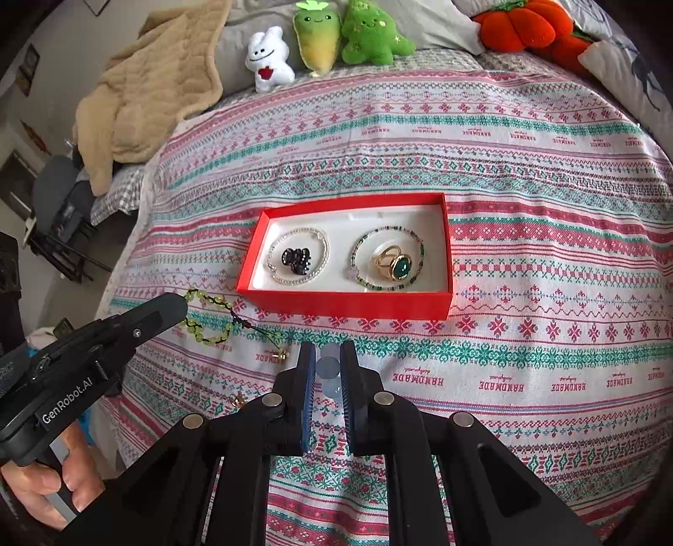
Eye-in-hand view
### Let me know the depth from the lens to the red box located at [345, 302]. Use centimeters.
Around 20.4 cm

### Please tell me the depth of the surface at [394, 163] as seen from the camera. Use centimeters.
Around 28.3 cm

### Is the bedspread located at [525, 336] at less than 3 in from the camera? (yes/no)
No

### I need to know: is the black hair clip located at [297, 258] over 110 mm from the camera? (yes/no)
Yes

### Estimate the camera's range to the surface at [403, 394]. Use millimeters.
Around 190 mm

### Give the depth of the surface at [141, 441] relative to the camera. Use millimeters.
Around 236 mm

